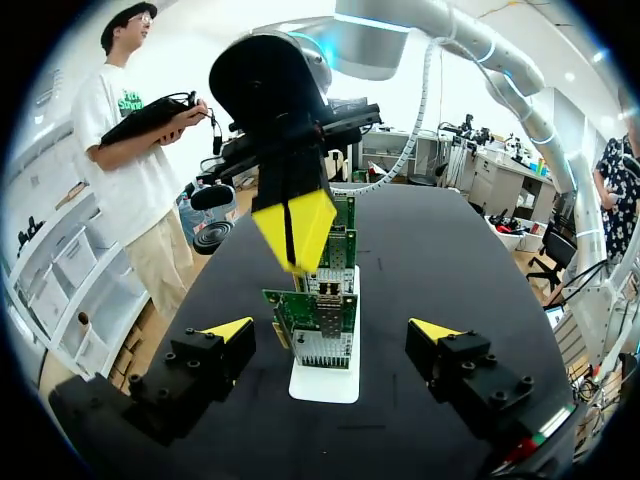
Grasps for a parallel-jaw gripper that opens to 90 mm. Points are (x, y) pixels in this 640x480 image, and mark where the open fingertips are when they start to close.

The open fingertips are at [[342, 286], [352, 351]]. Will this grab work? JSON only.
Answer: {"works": true}

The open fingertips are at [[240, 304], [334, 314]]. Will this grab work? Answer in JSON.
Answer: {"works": false, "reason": "finger_hits_object"}

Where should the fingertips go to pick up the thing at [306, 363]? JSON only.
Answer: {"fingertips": [[257, 310], [366, 316]]}

